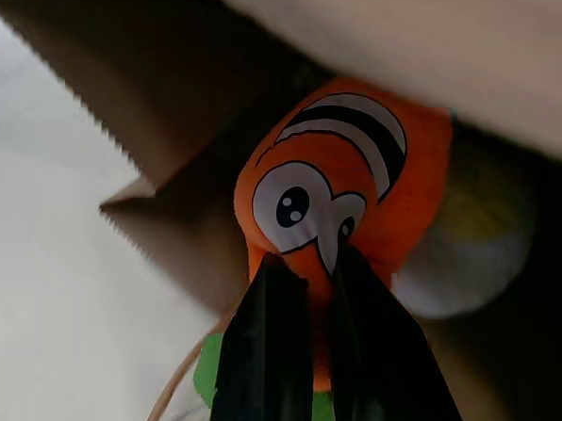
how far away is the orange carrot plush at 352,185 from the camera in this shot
Roughly 8.4 centimetres.

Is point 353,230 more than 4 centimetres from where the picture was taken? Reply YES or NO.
YES.

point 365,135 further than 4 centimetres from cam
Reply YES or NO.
YES.

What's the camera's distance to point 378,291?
Roughly 7.1 centimetres.

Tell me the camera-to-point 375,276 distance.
Roughly 7.4 centimetres.

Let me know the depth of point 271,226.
Roughly 8.0 centimetres.

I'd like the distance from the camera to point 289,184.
Roughly 7.9 centimetres.

